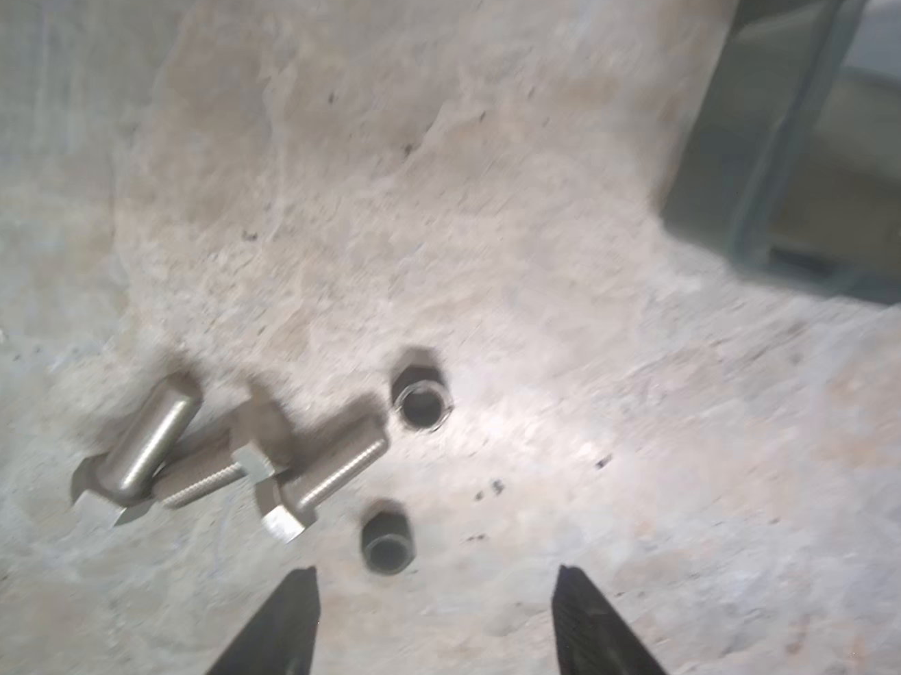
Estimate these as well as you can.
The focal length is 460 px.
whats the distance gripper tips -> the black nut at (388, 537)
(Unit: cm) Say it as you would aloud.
ten centimetres
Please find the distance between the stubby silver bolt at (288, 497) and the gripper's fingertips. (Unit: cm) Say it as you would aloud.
nine centimetres
